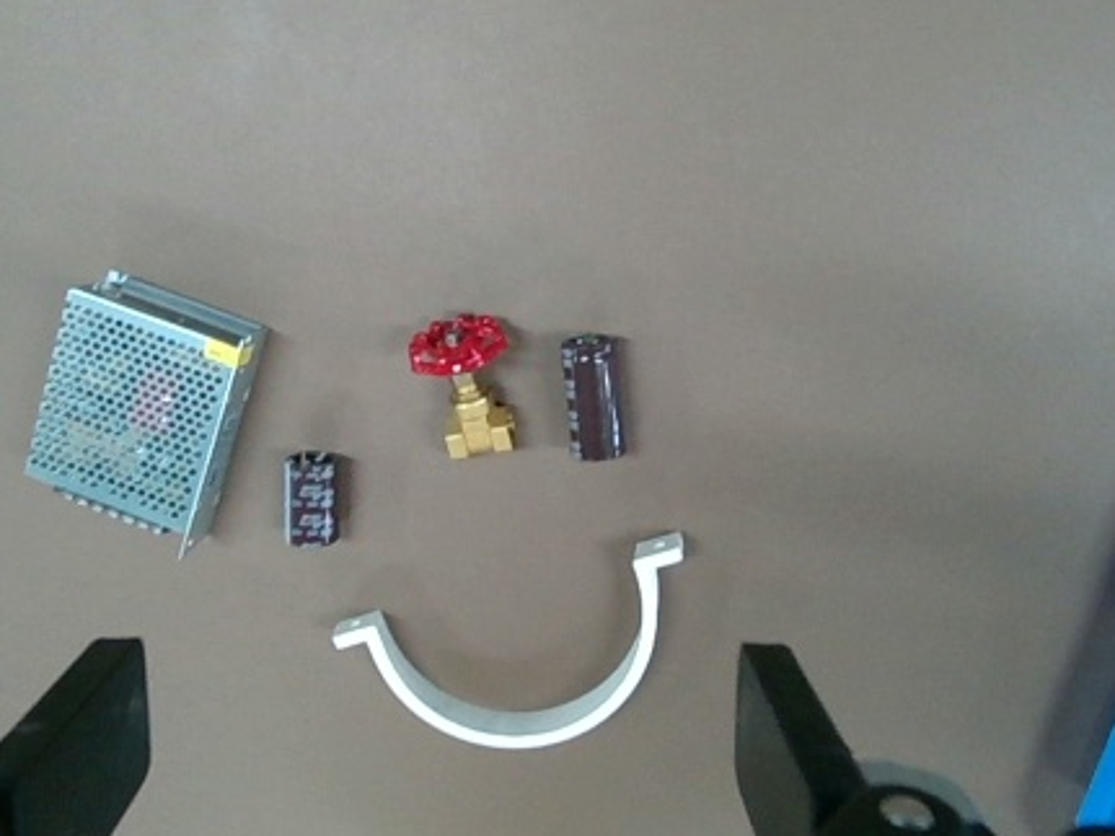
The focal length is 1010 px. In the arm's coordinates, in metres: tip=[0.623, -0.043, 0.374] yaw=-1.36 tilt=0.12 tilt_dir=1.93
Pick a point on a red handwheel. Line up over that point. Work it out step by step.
Red handwheel: at (456, 345)
Spot straight below the gripper: (569, 367)
Error right in the picture ≈ -0.057 m
Error up in the picture ≈ 0.013 m
Picture right, in the arm's axes = (cos(yaw), sin(yaw)) = (cos(-1.36), sin(-1.36)) = (0.209, -0.978)
Picture up, in the arm's axes = (-sin(yaw), cos(yaw)) = (0.978, 0.209)
Move = error right × picture right + error up × picture up = -0.057 × (0.209, -0.978) + 0.013 × (0.978, 0.209) = (0.001, 0.058) m
Goal = tip + move = (0.623, -0.043) + (0.001, 0.058) = (0.624, 0.015) m
Length of the move = √(0.001² + 0.058²) = 0.058 m
Lined up already (within 0.02 m)? 0.058 ≥ 0.02, so no
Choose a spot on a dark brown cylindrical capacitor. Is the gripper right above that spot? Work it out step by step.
Dark brown cylindrical capacitor: at (593, 394)
Spot straight below the gripper: (569, 367)
Error right in the picture ≈ 0.012 m
Error up in the picture ≈ -0.014 m
Picture right, in the arm's axes = (cos(yaw), sin(yaw)) = (cos(-1.36), sin(-1.36)) = (0.209, -0.978)
Picture up, in the arm's axes = (-sin(yaw), cos(yaw)) = (0.978, 0.209)
Move = error right × picture right + error up × picture up = 0.012 × (0.209, -0.978) + (-0.014) × (0.978, 0.209) = (-0.011, -0.015) m
Goal = tip + move = (0.623, -0.043) + (-0.011, -0.015) = (0.612, -0.058) m
Length of the move = √((-0.011)² + (-0.015)²) = 0.019 m
Lined up (within 0.02 m)? 0.019 < 0.02, so yes
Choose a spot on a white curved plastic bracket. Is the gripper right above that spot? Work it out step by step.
White curved plastic bracket: at (510, 731)
Spot straight below the gripper: (569, 367)
Error right in the picture ≈ -0.035 m
Error up in the picture ≈ -0.206 m
Picture right, in the arm's axes = (cos(yaw), sin(yaw)) = (cos(-1.36), sin(-1.36)) = (0.209, -0.978)
Picture up, in the arm's axes = (-sin(yaw), cos(yaw)) = (0.978, 0.209)
Move = error right × picture right + error up × picture up = -0.035 × (0.209, -0.978) + (-0.206) × (0.978, 0.209) = (-0.209, -0.009) m
Goal = tip + move = (0.623, -0.043) + (-0.209, -0.009) = (0.414, -0.052) m
Length of the move = √((-0.209)² + (-0.009)²) = 0.209 m
Lined up (within 0.02 m)? 0.209 ≥ 0.02, so no
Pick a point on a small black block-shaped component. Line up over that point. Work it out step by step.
Small black block-shaped component: at (311, 498)
Spot straight below the gripper: (569, 367)
Error right in the picture ≈ -0.139 m
Error up in the picture ≈ -0.071 m
Picture right, in the arm's axes = (cos(yaw), sin(yaw)) = (cos(-1.36), sin(-1.36)) = (0.209, -0.978)
Picture up, in the arm's axes = (-sin(yaw), cos(yaw)) = (0.978, 0.209)
Move = error right × picture right + error up × picture up = -0.139 × (0.209, -0.978) + (-0.071) × (0.978, 0.209) = (-0.098, 0.121) m
Goal = tip + move = (0.623, -0.043) + (-0.098, 0.121) = (0.525, 0.078) m
Length of the move = √((-0.098)² + 0.121²) = 0.156 m
Lined up already (within 0.02 m)? 0.156 ≥ 0.02, so no
